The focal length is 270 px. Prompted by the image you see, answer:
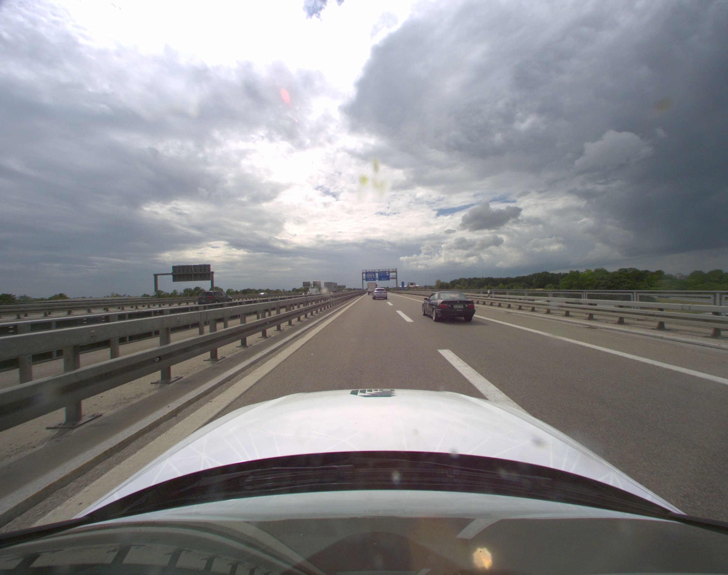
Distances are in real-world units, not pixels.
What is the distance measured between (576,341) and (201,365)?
29.5ft

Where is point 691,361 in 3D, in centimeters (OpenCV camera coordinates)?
(623, 144, 526)

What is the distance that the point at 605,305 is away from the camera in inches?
396

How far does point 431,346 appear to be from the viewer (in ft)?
22.6

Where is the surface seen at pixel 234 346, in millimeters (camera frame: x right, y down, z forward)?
(-3408, 1513, 6885)

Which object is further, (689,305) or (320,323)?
(320,323)

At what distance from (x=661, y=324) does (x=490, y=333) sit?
5.70 meters

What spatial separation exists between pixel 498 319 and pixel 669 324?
5219mm

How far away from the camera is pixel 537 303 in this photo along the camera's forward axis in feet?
46.8

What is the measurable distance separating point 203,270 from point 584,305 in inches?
3070

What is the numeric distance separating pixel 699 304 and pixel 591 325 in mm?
2933

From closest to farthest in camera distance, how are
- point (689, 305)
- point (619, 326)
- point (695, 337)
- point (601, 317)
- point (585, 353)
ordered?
point (585, 353) < point (695, 337) < point (689, 305) < point (619, 326) < point (601, 317)

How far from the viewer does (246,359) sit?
5.55 metres

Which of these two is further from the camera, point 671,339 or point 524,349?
point 671,339

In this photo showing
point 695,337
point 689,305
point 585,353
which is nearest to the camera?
point 585,353

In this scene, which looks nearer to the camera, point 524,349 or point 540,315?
point 524,349

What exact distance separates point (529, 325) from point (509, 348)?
4605 millimetres

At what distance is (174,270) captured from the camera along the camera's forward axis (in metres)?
69.9

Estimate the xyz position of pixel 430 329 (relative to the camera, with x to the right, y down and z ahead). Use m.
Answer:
(2.24, 1.55, 9.83)

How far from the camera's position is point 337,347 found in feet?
22.9

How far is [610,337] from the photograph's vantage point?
7727 mm

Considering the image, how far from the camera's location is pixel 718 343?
21.1 ft

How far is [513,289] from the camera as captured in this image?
62.6 feet
